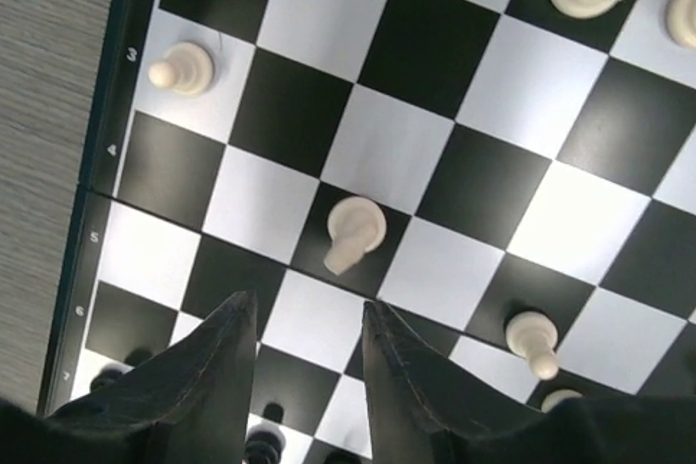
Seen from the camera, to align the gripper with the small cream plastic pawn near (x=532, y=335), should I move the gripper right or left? right
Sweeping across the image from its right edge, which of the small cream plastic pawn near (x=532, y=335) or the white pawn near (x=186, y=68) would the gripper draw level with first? the small cream plastic pawn
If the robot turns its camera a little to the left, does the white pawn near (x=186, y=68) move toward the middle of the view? yes
